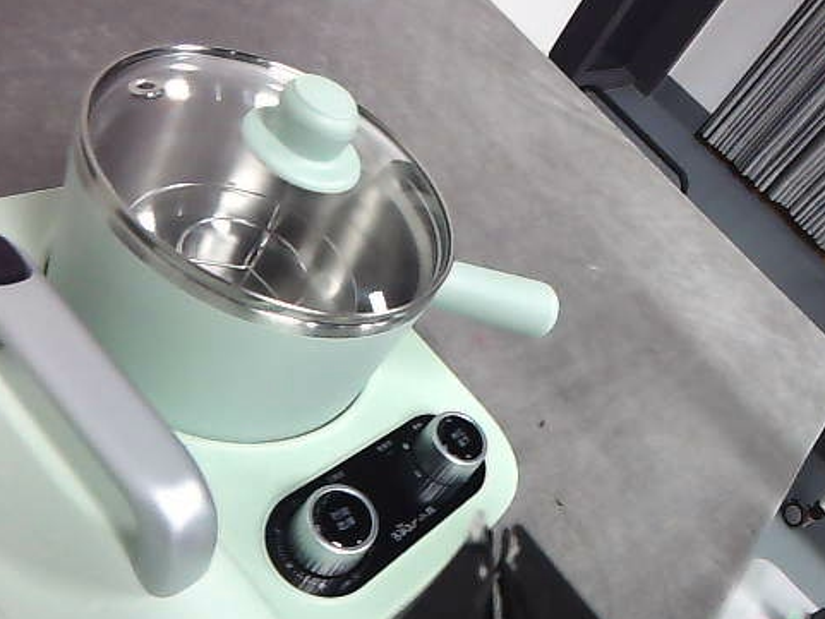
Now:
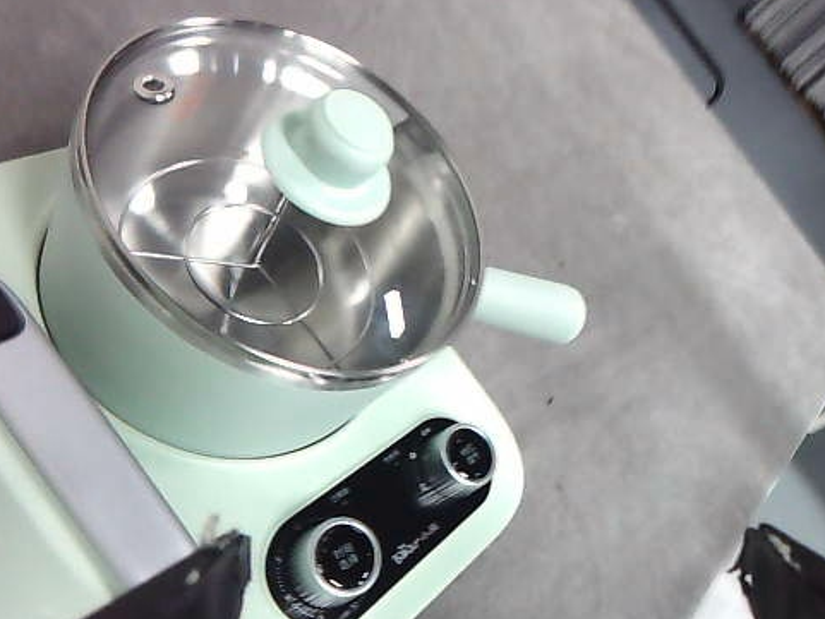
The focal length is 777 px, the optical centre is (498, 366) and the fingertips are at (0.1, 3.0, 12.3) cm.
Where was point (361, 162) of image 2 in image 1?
[329, 128]
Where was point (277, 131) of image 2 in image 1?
[255, 119]
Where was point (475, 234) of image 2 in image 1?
[445, 223]
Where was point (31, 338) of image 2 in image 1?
[39, 284]
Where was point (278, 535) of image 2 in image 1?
[278, 508]
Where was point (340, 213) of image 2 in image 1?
[316, 182]
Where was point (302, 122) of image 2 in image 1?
[276, 107]
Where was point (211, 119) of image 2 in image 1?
[200, 146]
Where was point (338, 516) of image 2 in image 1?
[334, 484]
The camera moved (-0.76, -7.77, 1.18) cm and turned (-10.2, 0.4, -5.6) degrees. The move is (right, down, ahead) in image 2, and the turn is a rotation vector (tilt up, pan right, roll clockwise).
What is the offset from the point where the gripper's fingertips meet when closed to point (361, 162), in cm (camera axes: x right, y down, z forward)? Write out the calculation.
Match in image 1: (329, 128)
Lens distortion: small
Corrected for the turn = (329, 128) rotated by (10.2, -0.4, 5.6) degrees = (343, -52)
Shift in y = -52 − 162 = -214 px
Pixels from centre = -52 − 366 = -418 px
Depth = (focal length × move down − pixels from centre × move ahead) ÷ shift = (777 × (-7.77) − (-418) × 1.18) ÷ (-214) = (-6037.29 − (-493.24)) ÷ (-214) = -5544.05 ÷ (-214) = 25.9 cm
Right of the camera = (x − centre x) × depth ÷ focal length = (361 − 498) × 25.9 ÷ 777 = -4.6 cm
Down from the camera = (y − centre y) × depth ÷ focal length = (162 − 366) × 25.9 ÷ 777 = -6.8 cm
Offset = (right, down, depth) − fingertips = (-4.6, -6.8, 25.9) − (0.1, 3.0, 12.3) = (-4.7, -9.8, 13.6) cm
Would closing now pinch that exact spot? no
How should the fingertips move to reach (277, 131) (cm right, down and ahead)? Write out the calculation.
Match in image 1: (255, 119)
Lens distortion: small
Corrected for the turn = (255, 119) rotated by (10.2, -0.4, 5.6) degrees = (264, -71)
Shift in y = -71 − 131 = -202 px
Pixels from centre = -71 − 366 = -437 px
Depth = (focal length × move down − pixels from centre × move ahead) ÷ shift = (777 × (-7.77) − (-437) × 1.18) ÷ (-202) = (-6037.29 − (-515.66)) ÷ (-202) = -5521.63 ÷ (-202) = 27.3 cm
Right of the camera = (x − centre x) × depth ÷ focal length = (277 − 498) × 27.3 ÷ 777 = -7.8 cm
Down from the camera = (y − centre y) × depth ÷ focal length = (131 − 366) × 27.3 ÷ 777 = -8.3 cm
Offset = (right, down, depth) − fingertips = (-7.8, -8.3, 27.3) − (0.1, 3.0, 12.3) = (-7.9, -11.3, 15.0) cm
Would closing now pinch that exact spot? no
